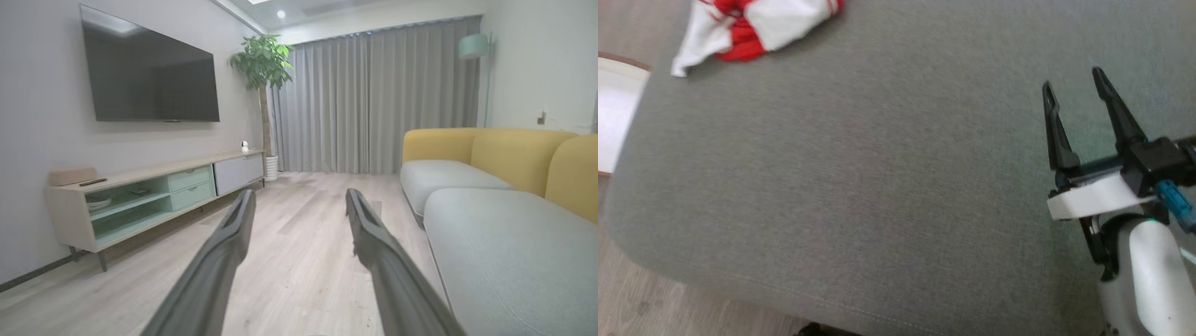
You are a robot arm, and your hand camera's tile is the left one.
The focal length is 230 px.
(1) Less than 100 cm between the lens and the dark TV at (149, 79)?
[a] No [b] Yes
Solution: [a]
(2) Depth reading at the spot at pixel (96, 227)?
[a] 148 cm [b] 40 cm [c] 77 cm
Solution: [a]
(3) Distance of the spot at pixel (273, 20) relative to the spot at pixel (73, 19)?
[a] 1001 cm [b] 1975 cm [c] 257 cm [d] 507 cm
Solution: [c]
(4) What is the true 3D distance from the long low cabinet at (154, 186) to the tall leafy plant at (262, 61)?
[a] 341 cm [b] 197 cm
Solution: [b]
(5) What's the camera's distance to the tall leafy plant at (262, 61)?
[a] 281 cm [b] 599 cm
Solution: [a]
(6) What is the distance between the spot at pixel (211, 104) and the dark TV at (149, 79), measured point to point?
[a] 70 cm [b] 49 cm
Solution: [a]
